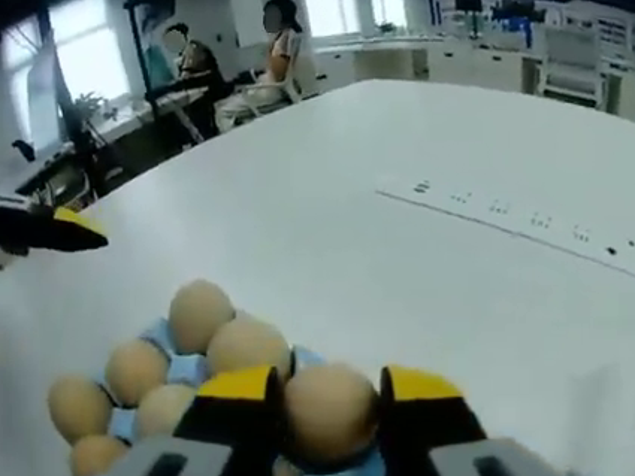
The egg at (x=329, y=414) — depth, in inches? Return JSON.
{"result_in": 3.9}
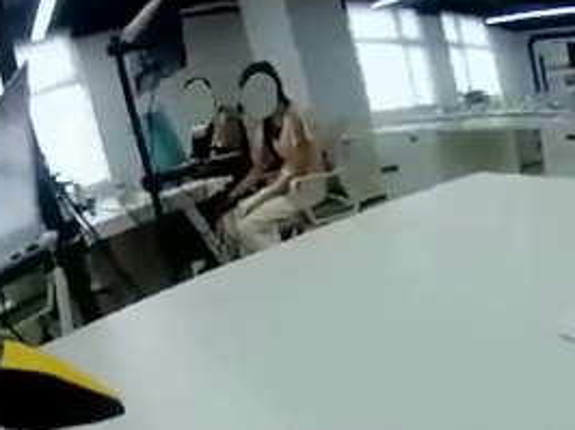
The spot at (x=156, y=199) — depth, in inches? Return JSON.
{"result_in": 69.2}
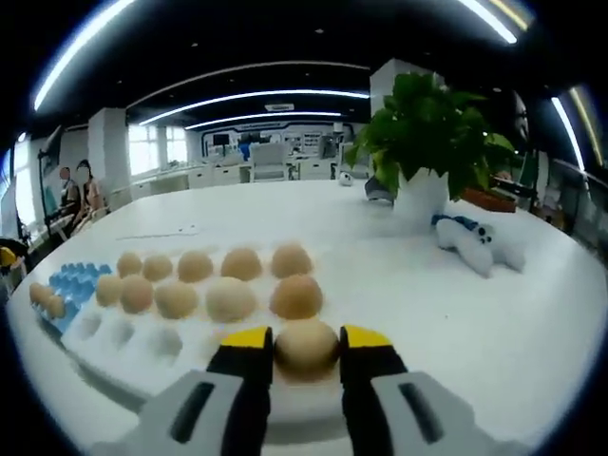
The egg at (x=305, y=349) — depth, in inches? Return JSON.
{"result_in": 3.7}
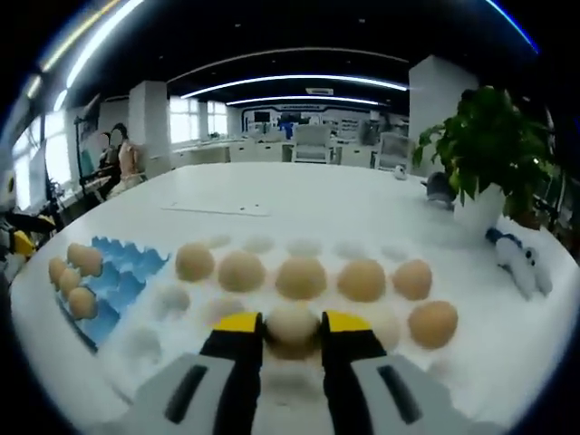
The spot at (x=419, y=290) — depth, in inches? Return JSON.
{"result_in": 5.0}
